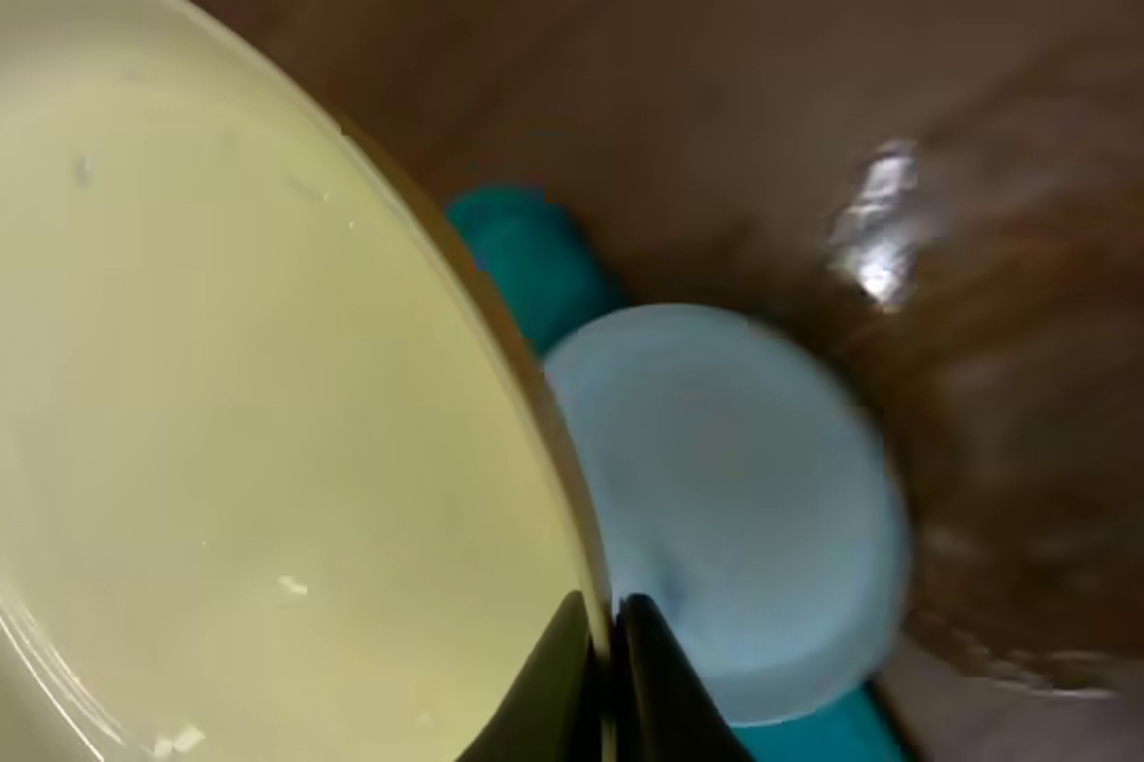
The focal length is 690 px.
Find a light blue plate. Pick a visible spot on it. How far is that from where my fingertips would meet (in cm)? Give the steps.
Where the fingertips would meet: at (604, 630), depth ≈ 9.5 cm
Light blue plate: at (751, 498), depth ≈ 31.2 cm
Forward = object depth - fingertip depth = 31.2 - 9.5 = 21.7 cm
Right of the fingertips ≈ 6.6 cm
Down from the fingertips ≈ 2.0 cm
Distance = √(forward² + right² + down²) = √(21.7² + 6.6² + 2.0²) = 22.8 cm
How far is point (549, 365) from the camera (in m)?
0.343
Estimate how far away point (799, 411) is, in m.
0.301
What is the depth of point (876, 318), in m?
0.285
